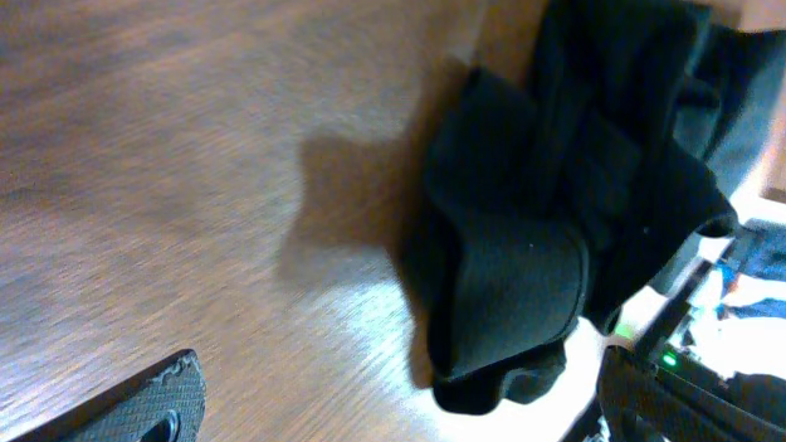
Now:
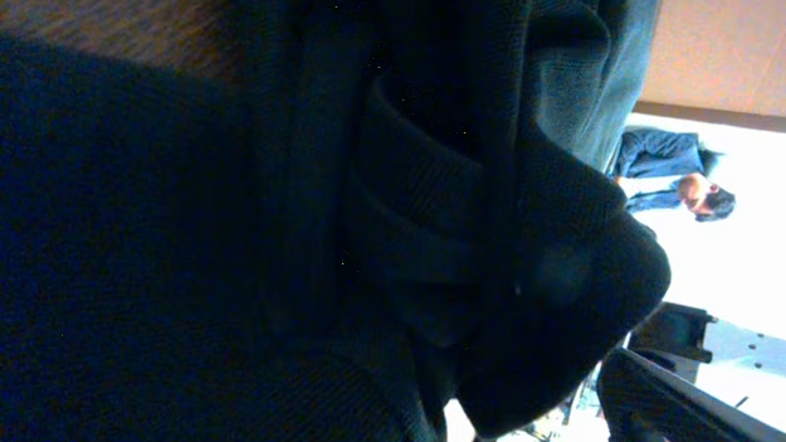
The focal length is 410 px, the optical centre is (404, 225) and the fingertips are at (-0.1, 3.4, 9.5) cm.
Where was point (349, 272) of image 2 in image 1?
[558, 198]
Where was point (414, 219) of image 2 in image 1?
[605, 170]
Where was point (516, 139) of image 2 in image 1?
[664, 140]
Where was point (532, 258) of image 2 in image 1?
[659, 211]
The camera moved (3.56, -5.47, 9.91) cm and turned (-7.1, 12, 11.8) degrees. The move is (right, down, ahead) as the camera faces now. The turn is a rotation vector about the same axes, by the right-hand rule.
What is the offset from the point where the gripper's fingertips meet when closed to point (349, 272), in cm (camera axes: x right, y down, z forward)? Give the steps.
Same point in image 1: (558, 198)
Lens distortion: small
Without the rotation = (558, 198) rotated by (7.1, -12, -11.8) degrees = (455, 128)
Shift in y = 128 - 272 = -144 px
Pixels from centre = 128 - 225 = -97 px
Depth = (focal length * move down - pixels from centre * move ahead) / shift = (410 * (-5.47) - (-97) * 9.91) / (-144) = (-2242.7 - (-961.27)) / (-144) = -1281.43 / (-144) = 8.9 cm
Right of the camera = (x - centre x) * depth / focal length = (349 - 404) * 8.9 / 410 = -1.2 cm
Down from the camera = (y - centre y) * depth / focal length = (272 - 225) * 8.9 / 410 = 1.0 cm
Offset = (right, down, depth) - fingertips = (-1.2, 1.0, 8.9) - (-0.1, 3.4, 9.5) = (-1.1, -2.4, -0.6) cm
Would closing now pinch that exact spot? no
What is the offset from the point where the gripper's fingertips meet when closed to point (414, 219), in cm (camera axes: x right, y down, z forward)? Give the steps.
Same point in image 1: (605, 170)
Lens distortion: small
Without the rotation = (605, 170) rotated by (7.1, -12, -11.8) degrees = (492, 93)
Shift in y = 93 - 219 = -126 px
Pixels from centre = 93 - 225 = -132 px
Depth = (focal length * move down - pixels from centre * move ahead) / shift = (410 * (-5.47) - (-132) * 9.91) / (-126) = (-2242.7 - (-1308.12)) / (-126) = -934.58 / (-126) = 7.4 cm
Right of the camera = (x - centre x) * depth / focal length = (414 - 404) * 7.4 / 410 = 0.2 cm
Down from the camera = (y - centre y) * depth / focal length = (219 - 225) * 7.4 / 410 = -0.1 cm
Offset = (right, down, depth) - fingertips = (0.2, -0.1, 7.4) - (-0.1, 3.4, 9.5) = (0.3, -3.5, -2.1) cm
Would closing now pinch that exact spot? no
